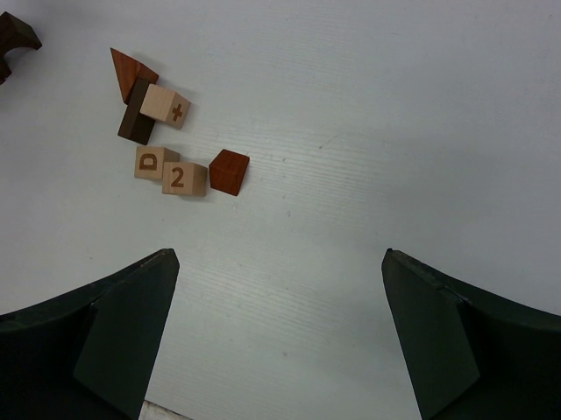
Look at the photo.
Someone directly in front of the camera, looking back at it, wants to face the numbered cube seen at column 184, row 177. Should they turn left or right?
Right

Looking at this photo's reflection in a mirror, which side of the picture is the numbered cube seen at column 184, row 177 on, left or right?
Right

